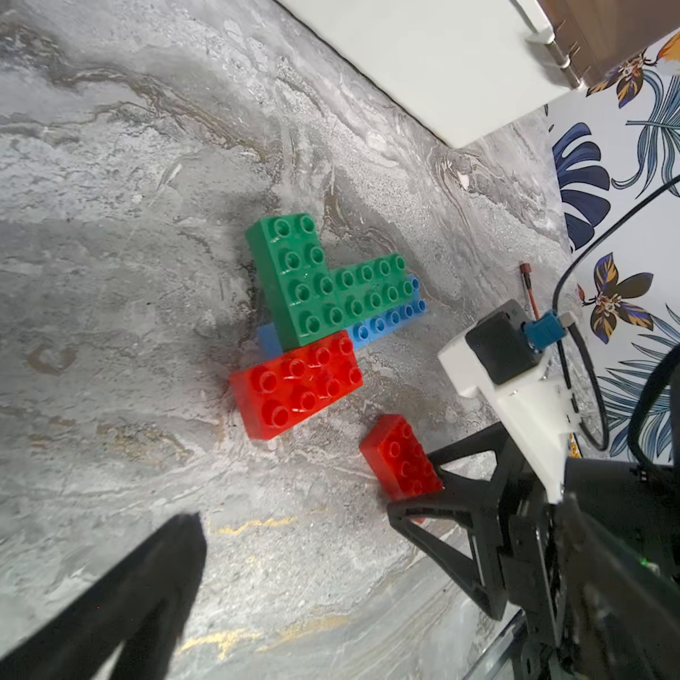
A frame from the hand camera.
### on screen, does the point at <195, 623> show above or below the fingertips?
Below

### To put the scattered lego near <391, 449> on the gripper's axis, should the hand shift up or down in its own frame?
Down

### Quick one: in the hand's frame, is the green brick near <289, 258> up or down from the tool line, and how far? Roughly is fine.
Up 1 in

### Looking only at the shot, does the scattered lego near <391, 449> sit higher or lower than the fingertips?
Higher

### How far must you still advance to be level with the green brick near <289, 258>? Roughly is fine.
~5 in

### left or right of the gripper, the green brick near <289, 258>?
Left

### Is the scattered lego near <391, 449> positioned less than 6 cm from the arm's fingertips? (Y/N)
N

